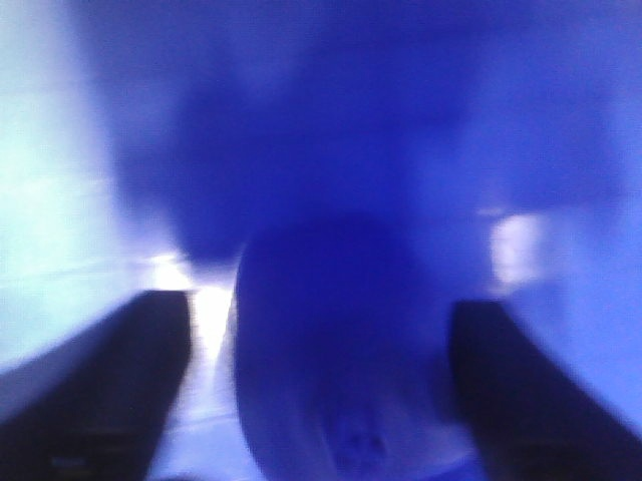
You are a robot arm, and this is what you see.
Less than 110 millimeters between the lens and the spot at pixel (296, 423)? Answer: no
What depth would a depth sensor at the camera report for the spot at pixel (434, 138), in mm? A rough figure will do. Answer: 157
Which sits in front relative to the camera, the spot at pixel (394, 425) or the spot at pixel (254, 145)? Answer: spot at pixel (394, 425)
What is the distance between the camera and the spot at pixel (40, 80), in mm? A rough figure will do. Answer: 142
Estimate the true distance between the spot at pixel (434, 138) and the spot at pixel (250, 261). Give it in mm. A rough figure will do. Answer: 71
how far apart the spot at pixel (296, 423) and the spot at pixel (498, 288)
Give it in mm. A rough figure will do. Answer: 77
